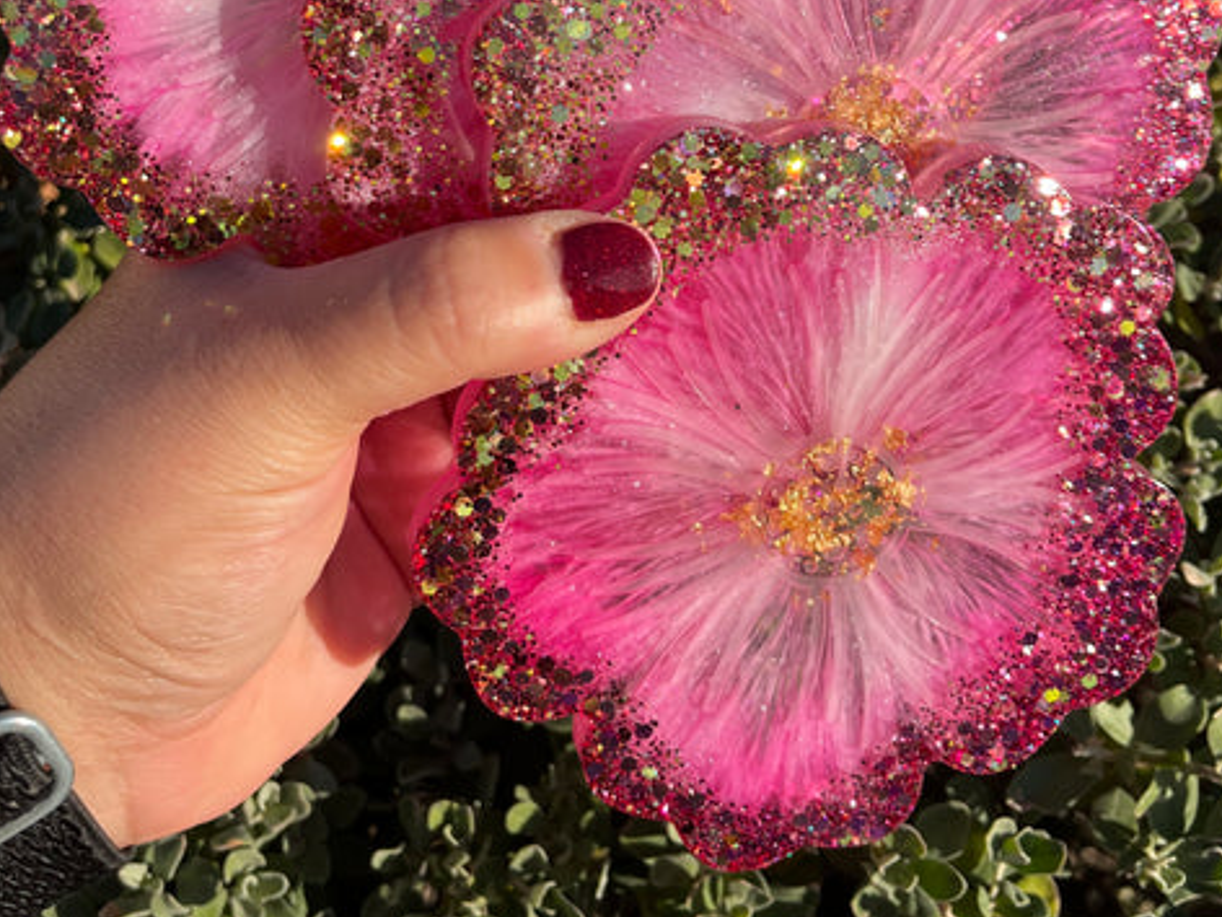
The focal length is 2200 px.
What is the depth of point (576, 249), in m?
0.268
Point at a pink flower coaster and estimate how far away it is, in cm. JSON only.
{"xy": [824, 496], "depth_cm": 28.6}
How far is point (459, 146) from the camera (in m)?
0.283
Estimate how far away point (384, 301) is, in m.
0.273
